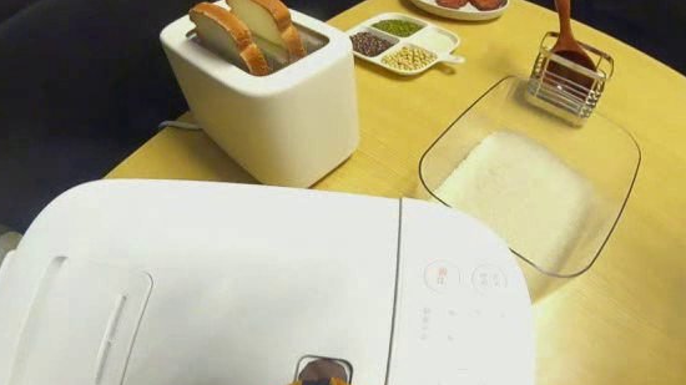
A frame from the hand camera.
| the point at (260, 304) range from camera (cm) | 17 |
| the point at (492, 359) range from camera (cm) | 15 |
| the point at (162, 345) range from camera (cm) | 15 |
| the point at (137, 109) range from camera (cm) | 52 |
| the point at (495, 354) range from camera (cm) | 15 |
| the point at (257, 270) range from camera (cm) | 18 |
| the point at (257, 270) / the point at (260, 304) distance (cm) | 2 |
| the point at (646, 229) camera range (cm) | 39 |
